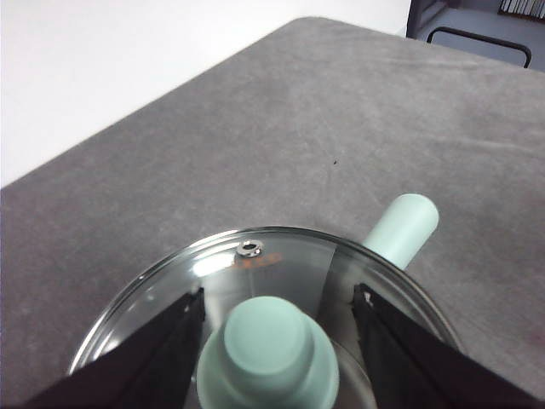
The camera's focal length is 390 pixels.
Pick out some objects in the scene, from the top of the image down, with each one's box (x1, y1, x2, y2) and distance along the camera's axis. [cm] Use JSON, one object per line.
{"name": "light green pot handle", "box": [363, 193, 439, 269], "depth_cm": 23.7}
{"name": "glass pot lid", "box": [69, 227, 461, 408], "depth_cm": 20.7}

